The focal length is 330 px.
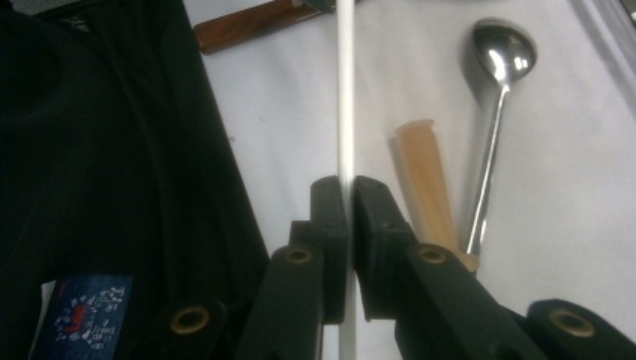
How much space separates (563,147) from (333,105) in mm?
131

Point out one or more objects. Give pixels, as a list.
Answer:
- rod (345, 90)

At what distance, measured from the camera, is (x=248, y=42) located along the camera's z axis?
0.627 feet

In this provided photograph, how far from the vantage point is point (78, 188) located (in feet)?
0.631

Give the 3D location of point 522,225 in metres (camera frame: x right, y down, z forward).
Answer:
(0.111, 0.025, 0.175)

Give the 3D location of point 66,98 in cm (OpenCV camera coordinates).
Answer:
(-16.4, -5.4, 21.2)

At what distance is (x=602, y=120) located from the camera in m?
0.184

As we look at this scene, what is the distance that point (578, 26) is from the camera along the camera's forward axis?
19.3 cm

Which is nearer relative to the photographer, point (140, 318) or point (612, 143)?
point (612, 143)

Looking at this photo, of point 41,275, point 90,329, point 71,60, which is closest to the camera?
point 41,275

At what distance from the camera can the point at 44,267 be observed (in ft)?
0.549

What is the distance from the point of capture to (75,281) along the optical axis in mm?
185

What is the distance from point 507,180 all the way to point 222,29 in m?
0.179

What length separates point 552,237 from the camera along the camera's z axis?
6.84 inches

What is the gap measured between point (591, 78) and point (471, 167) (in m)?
0.091

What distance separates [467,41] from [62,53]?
0.890ft

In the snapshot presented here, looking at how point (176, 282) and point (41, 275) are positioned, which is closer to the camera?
point (41, 275)

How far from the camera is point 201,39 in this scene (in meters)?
0.181
